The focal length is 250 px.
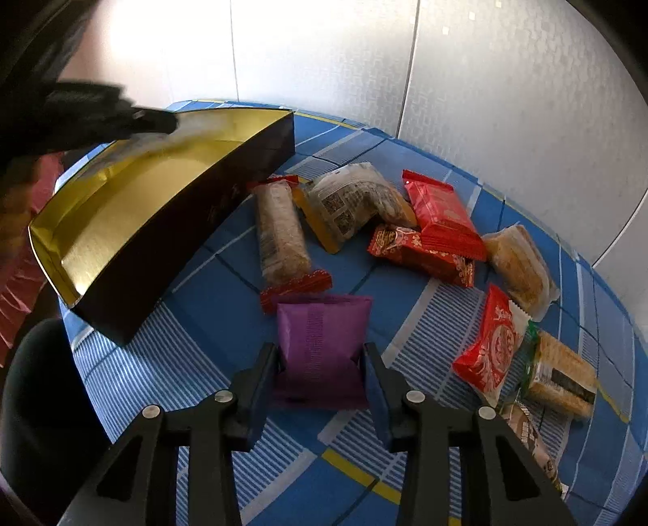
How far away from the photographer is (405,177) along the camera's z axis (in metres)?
0.22

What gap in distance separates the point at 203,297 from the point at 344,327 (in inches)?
3.93

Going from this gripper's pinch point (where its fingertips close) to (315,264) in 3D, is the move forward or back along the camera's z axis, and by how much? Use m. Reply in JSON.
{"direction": "forward", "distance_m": 0.038}

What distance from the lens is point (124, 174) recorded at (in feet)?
0.85

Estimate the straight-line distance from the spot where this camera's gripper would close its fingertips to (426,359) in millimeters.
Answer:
62

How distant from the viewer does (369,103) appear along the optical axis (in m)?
0.31

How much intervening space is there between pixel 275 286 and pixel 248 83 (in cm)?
51.2

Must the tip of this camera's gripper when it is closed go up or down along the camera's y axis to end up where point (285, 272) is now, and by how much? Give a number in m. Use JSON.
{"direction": "up", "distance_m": 0.042}

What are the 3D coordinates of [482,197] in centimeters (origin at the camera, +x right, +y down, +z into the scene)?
(18.4, -9.7, 22.6)

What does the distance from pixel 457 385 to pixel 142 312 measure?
0.21 m

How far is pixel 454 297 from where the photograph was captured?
15.5cm

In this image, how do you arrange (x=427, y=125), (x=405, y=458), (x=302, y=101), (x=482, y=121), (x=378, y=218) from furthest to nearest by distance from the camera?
(x=302, y=101)
(x=427, y=125)
(x=482, y=121)
(x=378, y=218)
(x=405, y=458)

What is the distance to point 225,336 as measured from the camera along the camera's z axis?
0.14 meters

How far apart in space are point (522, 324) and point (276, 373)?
0.17 m

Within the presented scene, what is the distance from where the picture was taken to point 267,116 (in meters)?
0.23

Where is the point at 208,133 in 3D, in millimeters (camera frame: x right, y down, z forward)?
(-157, -212, 282)

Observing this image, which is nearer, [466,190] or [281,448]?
[281,448]

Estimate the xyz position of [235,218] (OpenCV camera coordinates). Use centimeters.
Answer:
(-6.9, -5.2, 19.1)

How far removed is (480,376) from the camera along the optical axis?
0.347 feet

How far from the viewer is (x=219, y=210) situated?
0.596 feet

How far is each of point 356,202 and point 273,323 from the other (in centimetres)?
9.7

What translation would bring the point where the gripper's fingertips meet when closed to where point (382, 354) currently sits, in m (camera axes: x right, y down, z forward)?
(0.034, 0.004, 0.004)

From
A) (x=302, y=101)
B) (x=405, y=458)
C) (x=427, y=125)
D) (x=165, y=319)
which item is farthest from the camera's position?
(x=302, y=101)

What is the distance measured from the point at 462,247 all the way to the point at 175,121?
0.757 feet

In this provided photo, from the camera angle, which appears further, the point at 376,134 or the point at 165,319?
the point at 376,134

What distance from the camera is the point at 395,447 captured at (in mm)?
62

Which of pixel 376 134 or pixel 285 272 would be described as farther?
pixel 376 134
